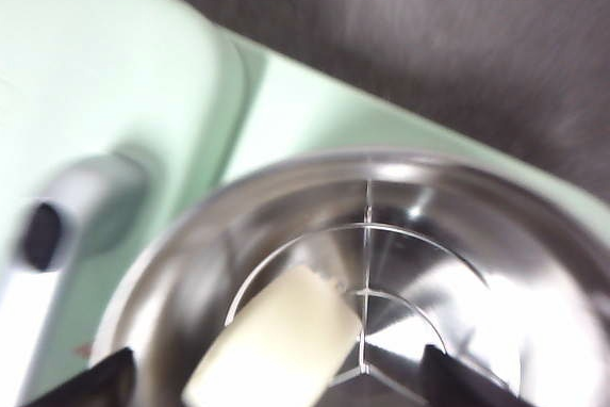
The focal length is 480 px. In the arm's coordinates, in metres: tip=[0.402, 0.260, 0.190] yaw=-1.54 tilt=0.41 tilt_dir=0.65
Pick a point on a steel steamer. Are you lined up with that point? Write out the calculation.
Steel steamer: pixel (429, 291)
Spot straight below the gripper: (298, 341)
Offset right in the picture: about 0.039 m
Offset up in the picture: about 0.014 m
Picture right, in the arm's axes = (cos(yaw), sin(yaw)) = (cos(-1.54), sin(-1.54)) = (0.031, -1.000)
Picture up, in the arm's axes = (-sin(yaw), cos(yaw)) = (1.000, 0.031)
Move = offset right * picture right + offset up * picture up = 0.039 * (0.031, -1.000) + 0.014 * (1.000, 0.031) = (0.015, -0.039) m
Goal = tip + move = (0.402, 0.260) + (0.015, -0.039) = (0.417, 0.221) m
Distance to move = sqrt(0.015^2 + (-0.039)^2) = 0.042 m
Lined up (within 0.02 m)? 0.042 >= 0.02, so no
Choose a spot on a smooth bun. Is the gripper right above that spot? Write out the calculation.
Smooth bun: pixel (259, 381)
Spot straight below the gripper: (298, 341)
Offset right in the picture: about -0.012 m
Offset up in the picture: about -0.013 m
Picture right, in the arm's axes = (cos(yaw), sin(yaw)) = (cos(-1.54), sin(-1.54)) = (0.031, -1.000)
Picture up, in the arm's axes = (-sin(yaw), cos(yaw)) = (1.000, 0.031)
Move = offset right * picture right + offset up * picture up = -0.012 * (0.031, -1.000) + (-0.013) * (1.000, 0.031) = (-0.013, 0.012) m
Goal = tip + move = (0.402, 0.260) + (-0.013, 0.012) = (0.389, 0.272) m
Distance to move = sqrt((-0.013)^2 + 0.012^2) = 0.018 m
Lined up (within 0.02 m)? 0.018 < 0.02, so yes
